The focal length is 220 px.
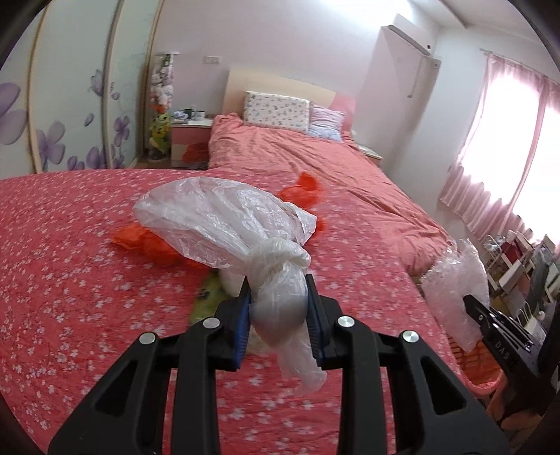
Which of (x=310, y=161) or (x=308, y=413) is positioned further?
(x=310, y=161)

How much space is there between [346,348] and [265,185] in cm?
42.9

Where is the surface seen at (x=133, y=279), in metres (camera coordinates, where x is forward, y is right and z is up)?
(0.214, -0.178, -0.061)

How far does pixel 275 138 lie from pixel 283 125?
38.4cm

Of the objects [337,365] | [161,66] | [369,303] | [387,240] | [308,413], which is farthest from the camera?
[161,66]

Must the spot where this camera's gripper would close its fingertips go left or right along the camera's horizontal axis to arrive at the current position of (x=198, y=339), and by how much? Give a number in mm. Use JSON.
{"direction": "left", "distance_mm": 28}

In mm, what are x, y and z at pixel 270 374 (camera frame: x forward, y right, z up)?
(178, -9, -143)

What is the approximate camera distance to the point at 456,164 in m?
1.89

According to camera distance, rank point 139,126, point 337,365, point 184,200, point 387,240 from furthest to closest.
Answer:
point 139,126
point 387,240
point 184,200
point 337,365

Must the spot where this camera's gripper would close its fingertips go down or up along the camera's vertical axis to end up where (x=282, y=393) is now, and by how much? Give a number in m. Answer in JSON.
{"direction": "down", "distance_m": 0.124}

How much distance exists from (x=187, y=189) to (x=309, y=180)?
0.24 metres

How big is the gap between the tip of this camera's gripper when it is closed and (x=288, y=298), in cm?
3.3

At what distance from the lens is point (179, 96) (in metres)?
1.82

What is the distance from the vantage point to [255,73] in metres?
1.81

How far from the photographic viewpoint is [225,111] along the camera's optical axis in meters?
1.97

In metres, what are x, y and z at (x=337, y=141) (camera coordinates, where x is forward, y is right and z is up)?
(2.168, 0.634, 0.951)

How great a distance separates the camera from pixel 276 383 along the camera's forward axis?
6.73 inches

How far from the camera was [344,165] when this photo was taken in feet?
5.35

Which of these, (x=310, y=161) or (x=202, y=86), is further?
(x=202, y=86)

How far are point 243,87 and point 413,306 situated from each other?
7.583 ft

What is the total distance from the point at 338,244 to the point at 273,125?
75.79 inches

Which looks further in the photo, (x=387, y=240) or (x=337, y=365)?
(x=387, y=240)

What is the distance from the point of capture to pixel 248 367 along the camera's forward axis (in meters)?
0.18

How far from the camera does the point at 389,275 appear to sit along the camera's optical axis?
0.33m

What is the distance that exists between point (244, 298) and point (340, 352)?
0.05 m

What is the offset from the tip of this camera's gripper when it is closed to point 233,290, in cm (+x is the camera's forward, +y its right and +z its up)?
(7.6, -4.6, -2.7)

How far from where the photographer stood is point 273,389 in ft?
0.55
